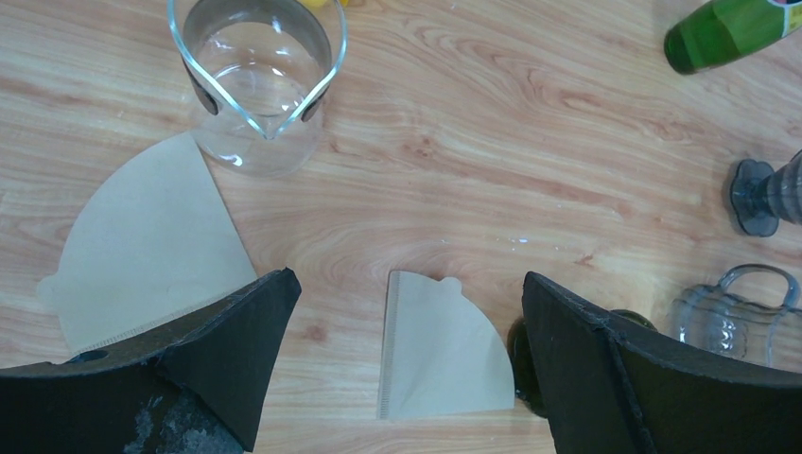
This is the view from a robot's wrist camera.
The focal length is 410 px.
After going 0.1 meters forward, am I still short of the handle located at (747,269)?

yes

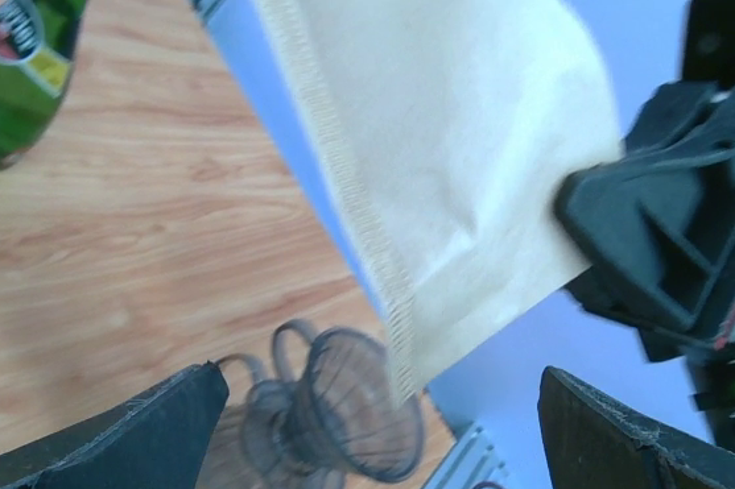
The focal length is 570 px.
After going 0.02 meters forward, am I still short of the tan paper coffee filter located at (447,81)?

yes

